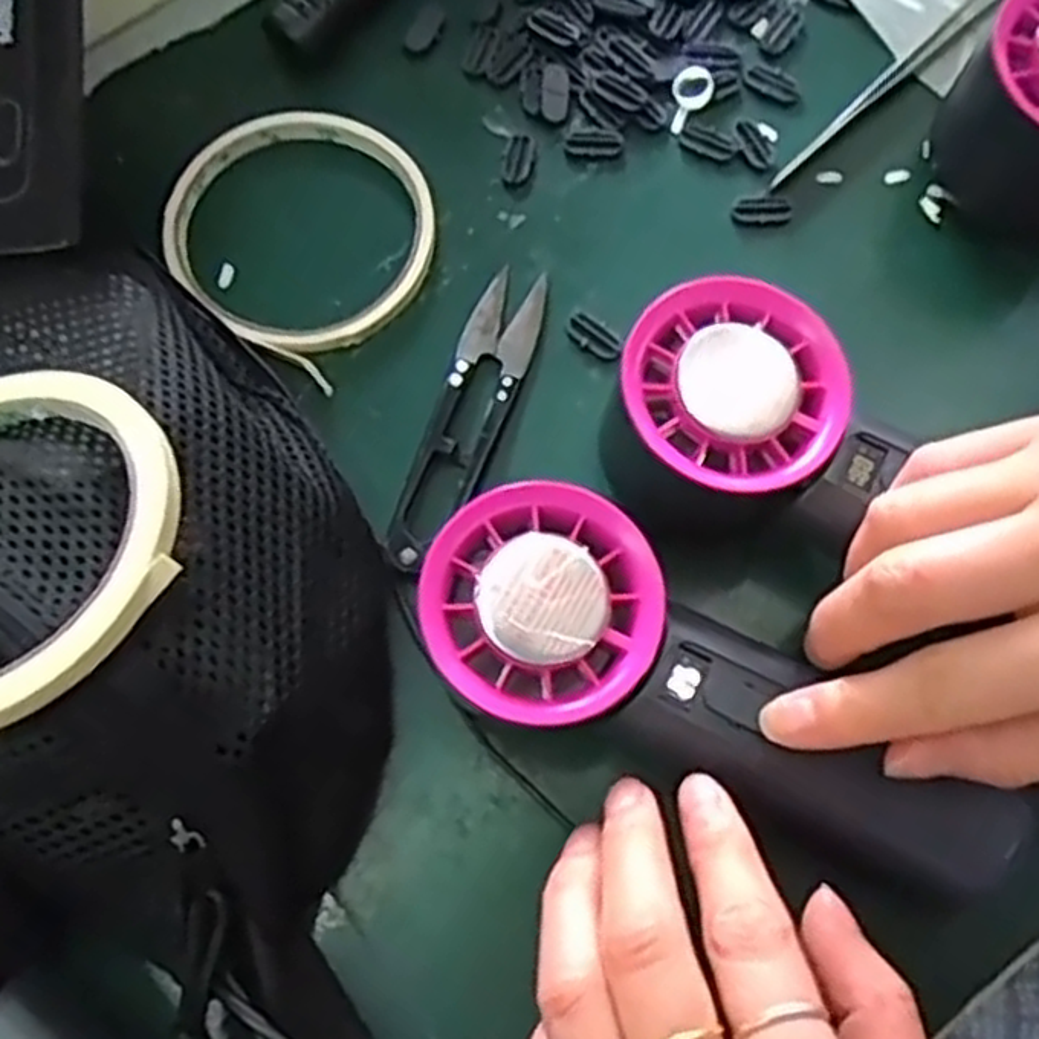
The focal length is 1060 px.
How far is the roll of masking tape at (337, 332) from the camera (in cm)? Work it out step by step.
Opposite edges: (207, 144), (400, 312)
Real size ≈ 8.3 cm
Apparent size = sqrt((400 - 207)^2 + (312 - 144)^2) = 256 px
Distance from the camera = focal length * real size / apparent size = 1060 * 8.3 / 256 = 34.4 cm
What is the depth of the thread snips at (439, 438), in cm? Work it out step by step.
Opposite edges: (508, 275), (398, 571)
Real size ≈ 9.5 cm
Apparent size = sqrt((508 - 398)^2 + (571 - 275)^2) = 316 px
Distance from the camera = focal length * real size / apparent size = 1060 * 9.5 / 316 = 31.9 cm
